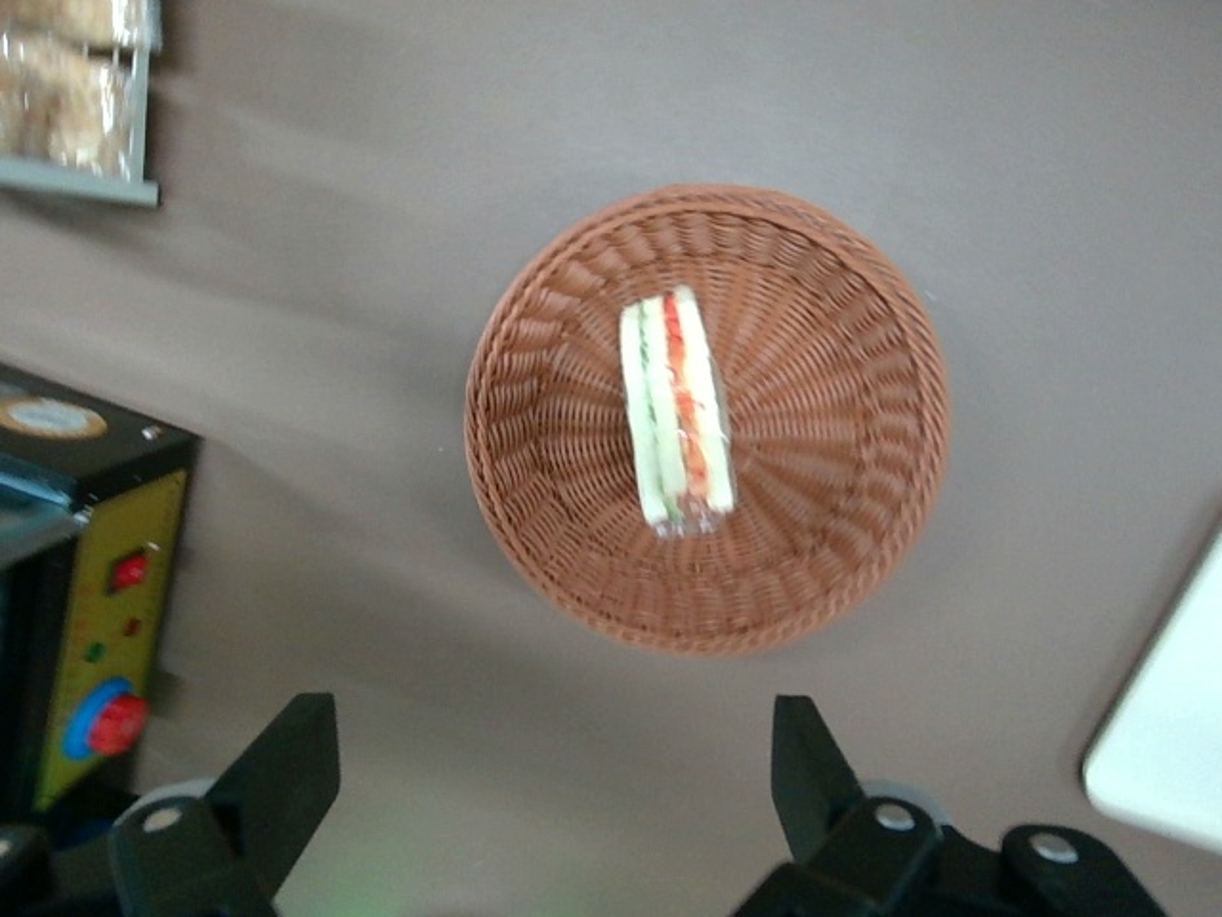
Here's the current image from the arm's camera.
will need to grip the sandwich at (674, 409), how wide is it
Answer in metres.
~0.051 m
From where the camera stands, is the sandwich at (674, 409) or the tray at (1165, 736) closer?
The sandwich
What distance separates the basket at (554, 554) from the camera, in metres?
~0.498 m
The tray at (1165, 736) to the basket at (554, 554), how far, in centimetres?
~46.5 cm
